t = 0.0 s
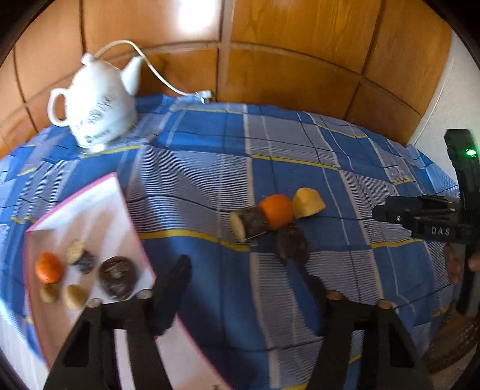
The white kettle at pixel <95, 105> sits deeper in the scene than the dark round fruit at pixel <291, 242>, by 3 centimetres.
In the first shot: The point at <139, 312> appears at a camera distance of 6 centimetres.
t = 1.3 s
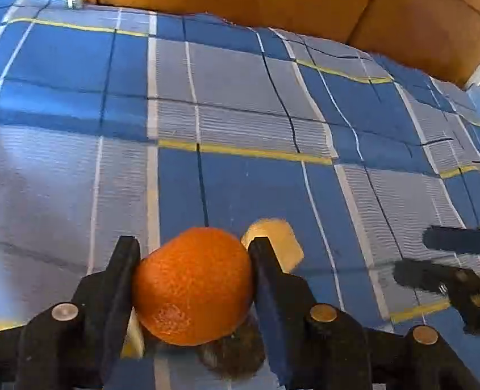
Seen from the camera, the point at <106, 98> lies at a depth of 27 centimetres.
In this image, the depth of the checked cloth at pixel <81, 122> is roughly 25 centimetres.
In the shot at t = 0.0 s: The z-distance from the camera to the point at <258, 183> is 26 centimetres.
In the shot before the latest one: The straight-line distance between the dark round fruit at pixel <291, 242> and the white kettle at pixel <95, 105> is 37 centimetres.
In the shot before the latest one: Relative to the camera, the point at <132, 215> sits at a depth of 20 centimetres.
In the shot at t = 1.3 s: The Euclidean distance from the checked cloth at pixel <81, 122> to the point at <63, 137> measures 2 centimetres.
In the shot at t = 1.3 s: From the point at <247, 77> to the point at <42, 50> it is 21 centimetres.
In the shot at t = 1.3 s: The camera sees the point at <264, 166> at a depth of 29 centimetres.
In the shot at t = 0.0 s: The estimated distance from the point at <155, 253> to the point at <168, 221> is 4 centimetres.
